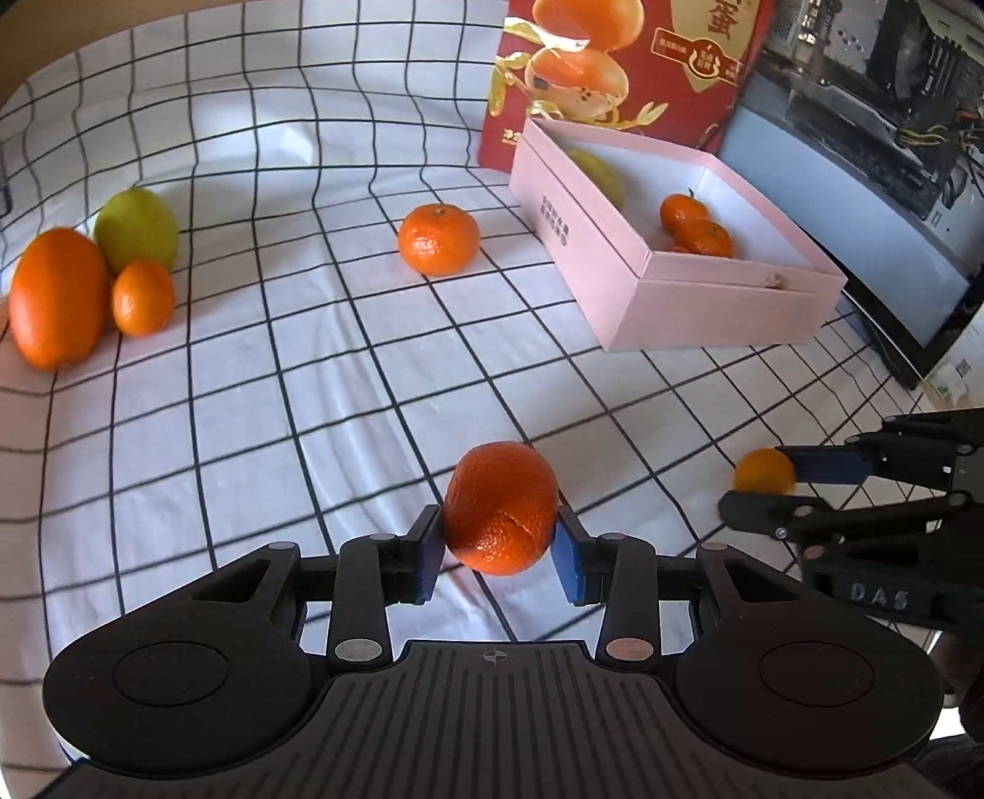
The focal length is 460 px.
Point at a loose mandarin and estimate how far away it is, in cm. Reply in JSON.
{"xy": [438, 238], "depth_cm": 23.9}
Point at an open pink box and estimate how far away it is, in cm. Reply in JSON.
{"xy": [708, 302], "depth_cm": 23.3}
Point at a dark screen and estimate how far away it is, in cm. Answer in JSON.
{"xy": [861, 246], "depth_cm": 31.1}
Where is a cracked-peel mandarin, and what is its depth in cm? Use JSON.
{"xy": [499, 507], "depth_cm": 12.7}
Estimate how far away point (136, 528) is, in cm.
14.3
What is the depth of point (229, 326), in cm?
21.7
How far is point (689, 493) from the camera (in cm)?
20.1
